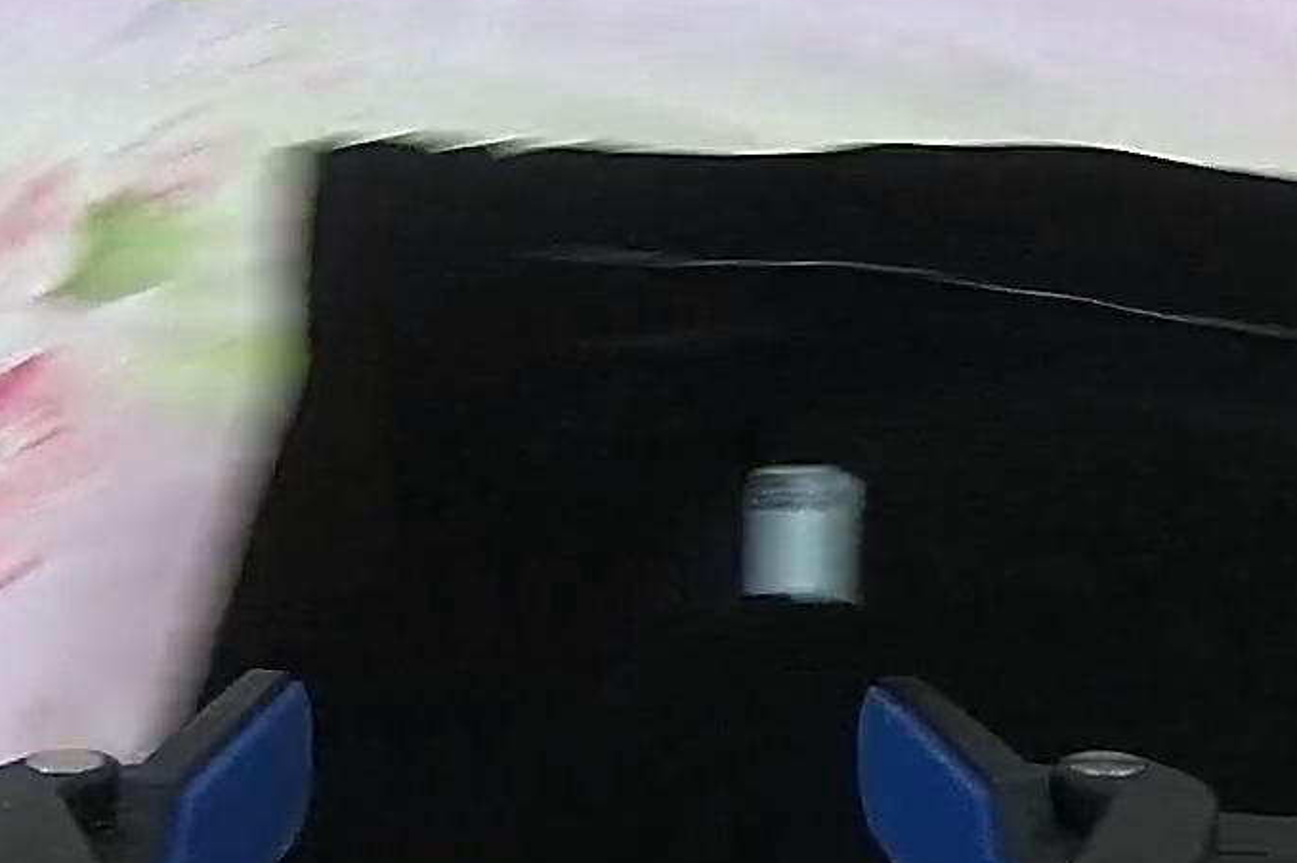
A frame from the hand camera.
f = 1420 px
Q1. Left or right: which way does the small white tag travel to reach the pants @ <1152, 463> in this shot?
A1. Right.

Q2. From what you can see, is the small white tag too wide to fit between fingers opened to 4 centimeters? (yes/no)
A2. No.

